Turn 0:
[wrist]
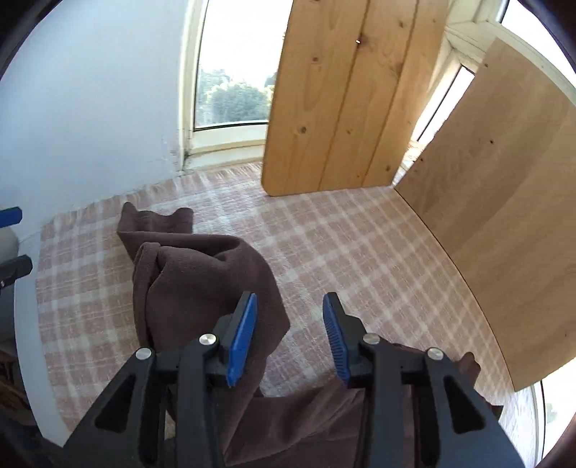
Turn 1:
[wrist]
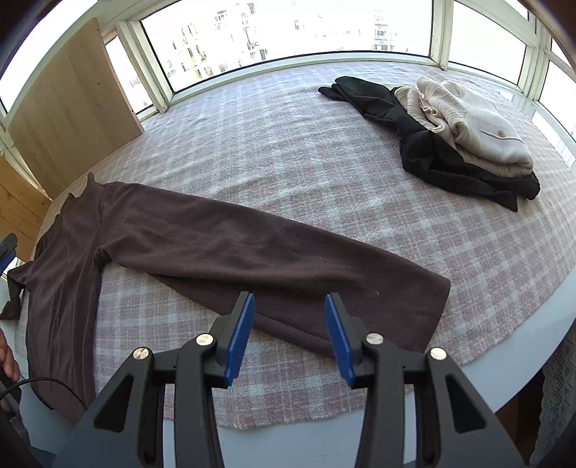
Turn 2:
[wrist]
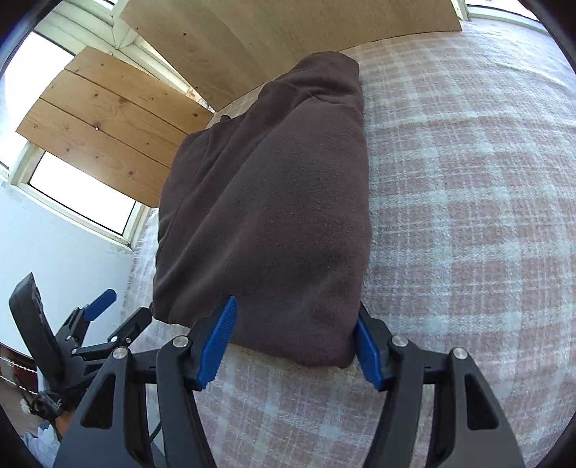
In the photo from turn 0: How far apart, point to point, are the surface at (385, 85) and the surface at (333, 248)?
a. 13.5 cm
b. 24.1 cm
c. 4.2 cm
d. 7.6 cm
b
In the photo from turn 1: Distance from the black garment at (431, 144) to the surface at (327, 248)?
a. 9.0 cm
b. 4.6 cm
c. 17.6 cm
c
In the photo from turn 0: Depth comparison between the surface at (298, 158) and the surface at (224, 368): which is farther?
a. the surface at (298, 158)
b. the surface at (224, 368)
a
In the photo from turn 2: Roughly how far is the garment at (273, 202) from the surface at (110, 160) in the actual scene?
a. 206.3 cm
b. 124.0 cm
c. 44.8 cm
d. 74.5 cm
c
